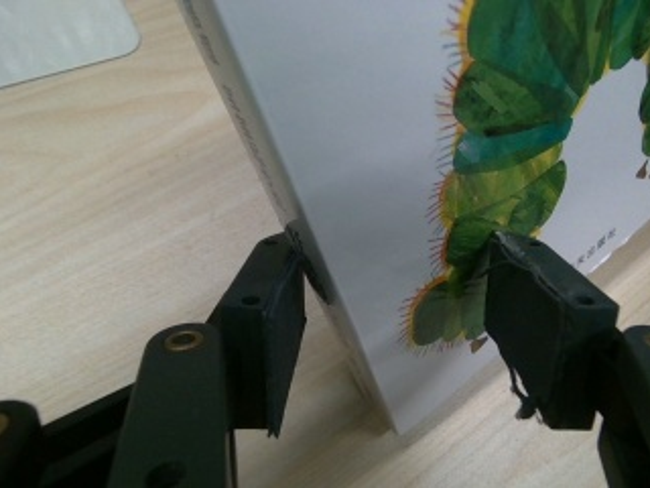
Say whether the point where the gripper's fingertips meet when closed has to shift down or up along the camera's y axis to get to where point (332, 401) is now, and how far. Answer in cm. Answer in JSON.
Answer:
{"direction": "down", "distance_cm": 4.0}

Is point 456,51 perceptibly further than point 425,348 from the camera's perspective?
No

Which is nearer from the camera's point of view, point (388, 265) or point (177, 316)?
point (388, 265)

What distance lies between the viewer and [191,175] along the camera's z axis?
16.2 cm

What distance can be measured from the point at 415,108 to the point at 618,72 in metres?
0.059

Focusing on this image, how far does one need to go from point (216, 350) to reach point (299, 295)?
0.028m

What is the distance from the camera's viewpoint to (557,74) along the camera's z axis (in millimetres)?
84

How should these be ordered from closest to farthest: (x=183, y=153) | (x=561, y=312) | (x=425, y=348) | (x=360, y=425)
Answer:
(x=561, y=312)
(x=425, y=348)
(x=360, y=425)
(x=183, y=153)

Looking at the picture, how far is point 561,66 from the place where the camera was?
84mm

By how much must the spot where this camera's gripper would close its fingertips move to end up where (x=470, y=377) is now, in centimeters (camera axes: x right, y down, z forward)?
(2.6, 3.5, 2.3)

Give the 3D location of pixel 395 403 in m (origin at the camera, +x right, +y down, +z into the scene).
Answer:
(0.016, 0.037, 0.101)

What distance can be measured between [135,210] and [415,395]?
0.110 meters

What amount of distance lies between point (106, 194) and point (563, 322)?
0.480 ft

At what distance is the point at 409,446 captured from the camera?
0.125m

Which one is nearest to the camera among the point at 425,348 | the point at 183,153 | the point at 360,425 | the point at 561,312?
the point at 561,312

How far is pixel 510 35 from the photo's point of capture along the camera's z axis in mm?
75

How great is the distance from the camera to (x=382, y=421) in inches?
5.06

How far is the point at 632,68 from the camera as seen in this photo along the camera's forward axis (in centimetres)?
9.6

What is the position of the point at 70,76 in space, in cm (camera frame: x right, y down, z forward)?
(-9.8, -6.5, 17.8)

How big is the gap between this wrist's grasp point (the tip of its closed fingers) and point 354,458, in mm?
57

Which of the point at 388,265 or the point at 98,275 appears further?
the point at 98,275

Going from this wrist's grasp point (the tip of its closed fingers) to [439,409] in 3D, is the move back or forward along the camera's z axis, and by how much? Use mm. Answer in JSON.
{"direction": "forward", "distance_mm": 19}

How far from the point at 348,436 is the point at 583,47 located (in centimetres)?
11.4

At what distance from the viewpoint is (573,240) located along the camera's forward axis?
12.9cm

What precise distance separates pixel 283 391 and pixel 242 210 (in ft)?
0.288

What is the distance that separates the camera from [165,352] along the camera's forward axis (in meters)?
0.067

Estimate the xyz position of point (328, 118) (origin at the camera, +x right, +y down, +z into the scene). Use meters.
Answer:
(0.001, -0.019, 0.065)
